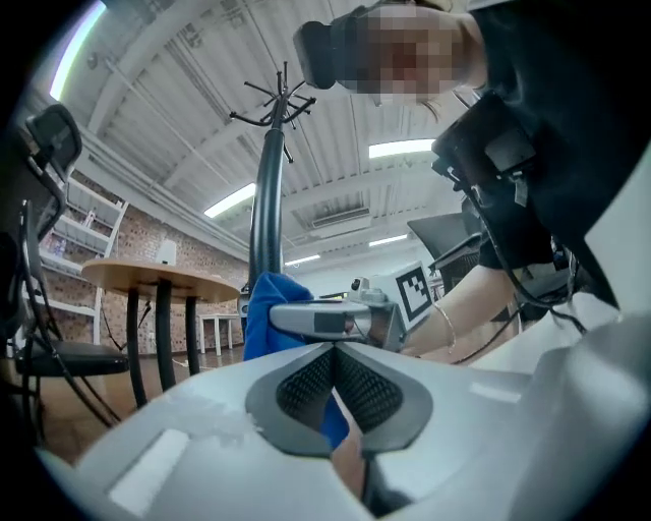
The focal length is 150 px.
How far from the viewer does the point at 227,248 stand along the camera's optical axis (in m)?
3.522

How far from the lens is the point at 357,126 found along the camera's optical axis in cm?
181.6

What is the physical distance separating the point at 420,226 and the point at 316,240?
155.19 inches

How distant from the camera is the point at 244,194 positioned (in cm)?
201.3

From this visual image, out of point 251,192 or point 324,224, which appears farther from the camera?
point 324,224

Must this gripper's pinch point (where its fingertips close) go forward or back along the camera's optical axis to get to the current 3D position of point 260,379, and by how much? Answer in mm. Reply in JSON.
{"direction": "back", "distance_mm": 38}

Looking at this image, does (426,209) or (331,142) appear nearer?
(331,142)

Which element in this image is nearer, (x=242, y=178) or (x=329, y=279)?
(x=242, y=178)

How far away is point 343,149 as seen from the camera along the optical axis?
217.9 centimetres

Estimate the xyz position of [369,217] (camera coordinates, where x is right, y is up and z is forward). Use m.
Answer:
(0.926, 1.224, 3.699)

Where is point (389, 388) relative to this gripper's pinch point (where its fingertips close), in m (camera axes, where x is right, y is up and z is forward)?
(0.024, -0.017, -0.039)

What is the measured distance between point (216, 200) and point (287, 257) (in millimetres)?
2839

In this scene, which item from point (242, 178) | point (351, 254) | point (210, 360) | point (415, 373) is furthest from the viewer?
point (351, 254)

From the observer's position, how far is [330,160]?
235.5 centimetres

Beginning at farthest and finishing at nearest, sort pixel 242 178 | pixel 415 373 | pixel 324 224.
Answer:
pixel 324 224 → pixel 242 178 → pixel 415 373

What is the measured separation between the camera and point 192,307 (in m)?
0.856

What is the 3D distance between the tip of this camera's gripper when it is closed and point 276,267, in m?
0.162

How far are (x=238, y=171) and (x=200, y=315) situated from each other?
9.224 feet

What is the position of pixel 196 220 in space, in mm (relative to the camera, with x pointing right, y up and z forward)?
(-2688, 903, 2385)

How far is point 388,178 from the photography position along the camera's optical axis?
262.0cm

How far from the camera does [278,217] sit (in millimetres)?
263

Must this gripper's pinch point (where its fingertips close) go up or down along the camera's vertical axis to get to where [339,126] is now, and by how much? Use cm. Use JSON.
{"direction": "up", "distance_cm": 209.9}

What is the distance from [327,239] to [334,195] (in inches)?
72.16

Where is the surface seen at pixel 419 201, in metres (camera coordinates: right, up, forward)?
(2.442, 1.806, 3.812)

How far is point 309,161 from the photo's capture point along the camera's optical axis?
90.78 inches

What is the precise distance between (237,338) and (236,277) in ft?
5.236

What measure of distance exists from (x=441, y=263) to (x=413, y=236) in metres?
5.086
